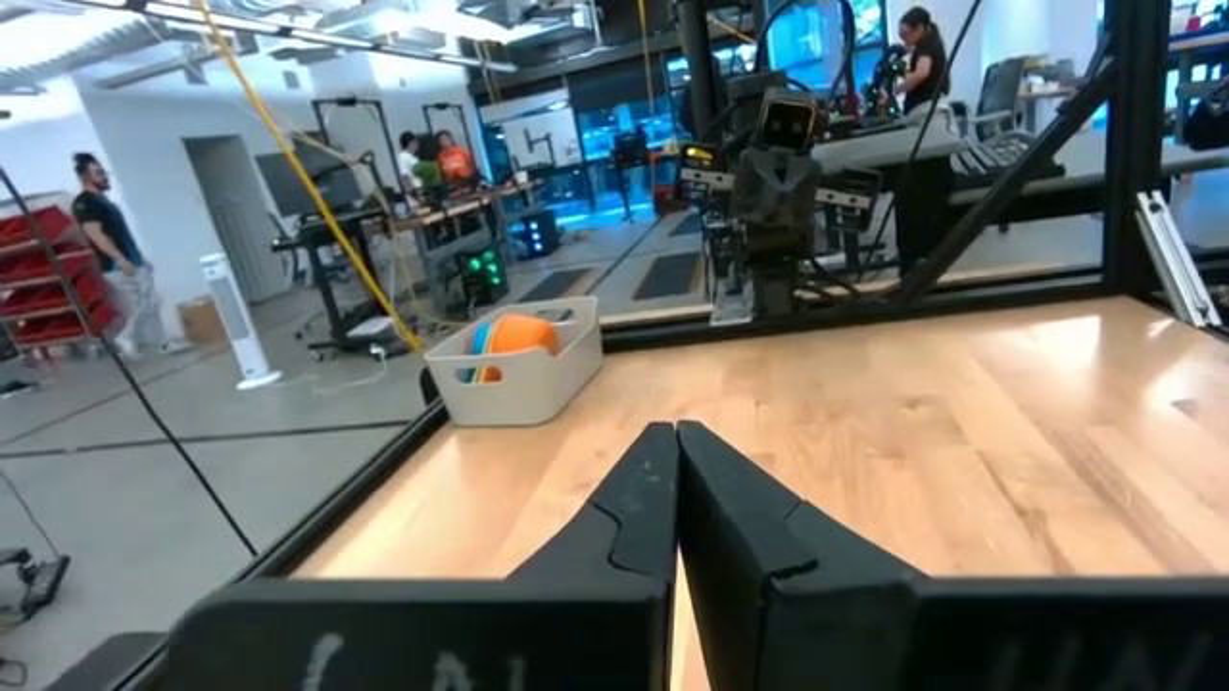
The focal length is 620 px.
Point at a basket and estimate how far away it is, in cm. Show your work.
Pixel: (519, 402)
Edges: (433, 377), (601, 354)
Size in the image = √((601 − 433)² + (377 − 354)²) = 170 px
True size ≈ 18.7 cm
Distance from the camera = focal length × true size / size in the image = 620 × 18.7 / 170 = 68.2 cm
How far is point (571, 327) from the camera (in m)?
0.755
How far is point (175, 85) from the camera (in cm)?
496.0
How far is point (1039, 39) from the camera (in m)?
4.367
